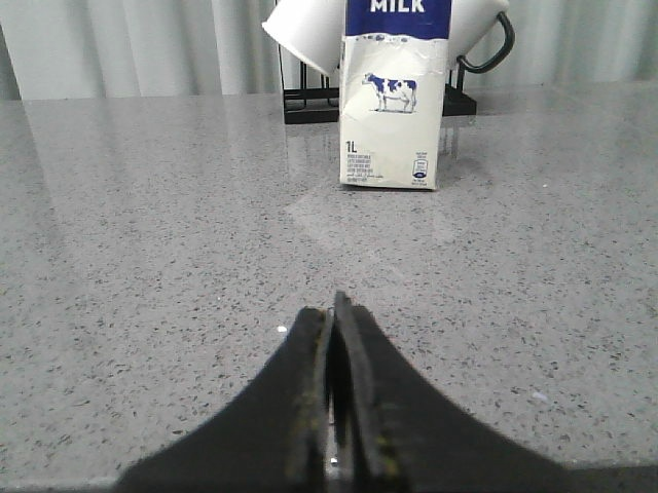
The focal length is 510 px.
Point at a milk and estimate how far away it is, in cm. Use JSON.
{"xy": [394, 57], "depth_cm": 34.5}
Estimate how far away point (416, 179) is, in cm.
38.1
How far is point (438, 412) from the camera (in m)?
0.07
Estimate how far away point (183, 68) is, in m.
0.73
